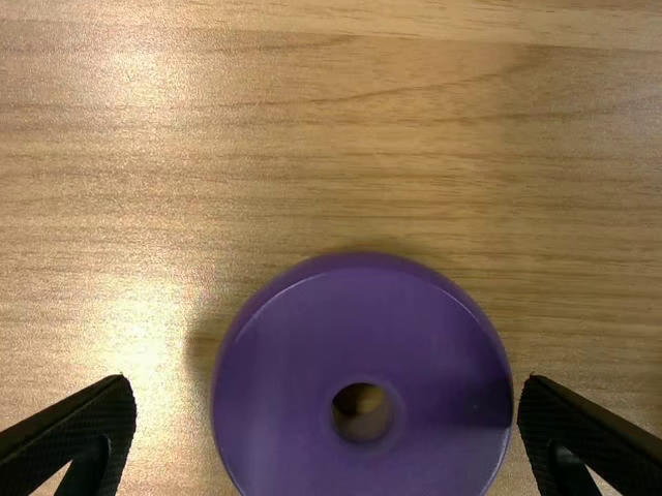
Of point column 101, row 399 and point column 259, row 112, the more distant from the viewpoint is point column 259, row 112.
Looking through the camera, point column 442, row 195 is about 112 millimeters away.
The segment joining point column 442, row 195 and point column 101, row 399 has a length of 96 millimeters.
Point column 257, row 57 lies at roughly 110 millimeters from the camera.
